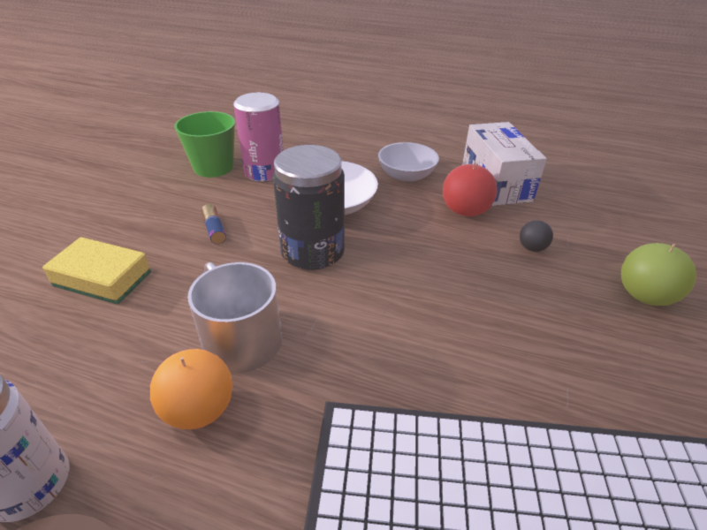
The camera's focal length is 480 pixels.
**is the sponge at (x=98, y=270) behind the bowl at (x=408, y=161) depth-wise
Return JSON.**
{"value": false}

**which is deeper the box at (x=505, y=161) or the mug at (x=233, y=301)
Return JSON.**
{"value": "box"}

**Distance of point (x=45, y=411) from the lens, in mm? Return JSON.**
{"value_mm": 446}

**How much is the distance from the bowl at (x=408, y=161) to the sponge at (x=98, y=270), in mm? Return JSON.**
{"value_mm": 497}

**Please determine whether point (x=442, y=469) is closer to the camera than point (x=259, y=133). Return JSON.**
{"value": true}

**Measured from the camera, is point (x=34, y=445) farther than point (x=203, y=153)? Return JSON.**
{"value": false}

